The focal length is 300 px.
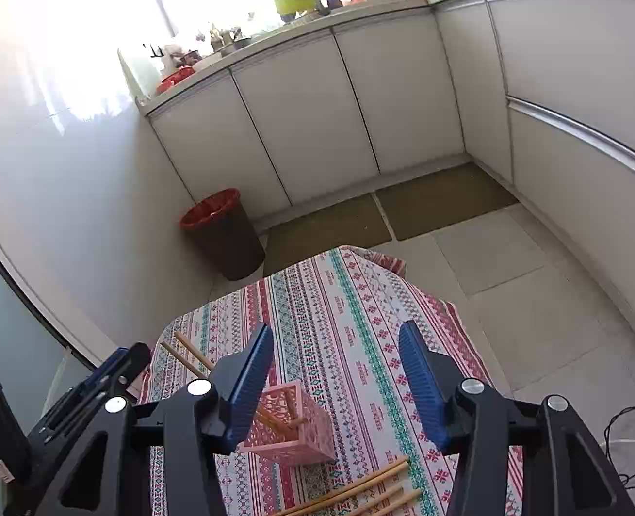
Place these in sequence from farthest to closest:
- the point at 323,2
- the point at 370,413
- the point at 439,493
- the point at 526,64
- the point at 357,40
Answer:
1. the point at 323,2
2. the point at 357,40
3. the point at 526,64
4. the point at 370,413
5. the point at 439,493

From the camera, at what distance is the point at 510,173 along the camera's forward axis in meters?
0.831

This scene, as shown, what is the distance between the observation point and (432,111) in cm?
103.8

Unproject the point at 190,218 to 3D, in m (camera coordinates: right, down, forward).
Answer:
(-0.512, -0.157, 1.121)

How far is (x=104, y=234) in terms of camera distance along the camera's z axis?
2.246ft

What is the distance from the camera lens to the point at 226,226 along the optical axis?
1.036m

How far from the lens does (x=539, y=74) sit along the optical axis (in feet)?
1.510

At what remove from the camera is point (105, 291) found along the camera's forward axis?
63.1 centimetres

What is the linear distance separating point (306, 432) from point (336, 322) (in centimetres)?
23.4

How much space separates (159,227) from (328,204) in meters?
0.717

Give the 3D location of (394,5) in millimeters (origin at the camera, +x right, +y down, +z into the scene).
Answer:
(257, -914, 767)

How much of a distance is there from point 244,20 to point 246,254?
129.5 cm

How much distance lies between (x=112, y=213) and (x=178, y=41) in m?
1.180

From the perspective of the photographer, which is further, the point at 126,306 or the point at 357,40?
the point at 357,40

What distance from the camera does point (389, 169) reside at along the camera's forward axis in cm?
120.6

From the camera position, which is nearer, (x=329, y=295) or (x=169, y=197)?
(x=329, y=295)

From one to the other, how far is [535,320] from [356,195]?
2.971ft

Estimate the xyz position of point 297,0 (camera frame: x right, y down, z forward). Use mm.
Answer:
(-113, -1147, 964)

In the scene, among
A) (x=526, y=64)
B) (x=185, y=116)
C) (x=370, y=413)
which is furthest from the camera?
(x=185, y=116)

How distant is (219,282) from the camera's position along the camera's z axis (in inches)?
47.84

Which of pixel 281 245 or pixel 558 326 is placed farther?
pixel 281 245

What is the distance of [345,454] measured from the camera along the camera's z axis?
312 millimetres

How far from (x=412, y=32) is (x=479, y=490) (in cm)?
123.0
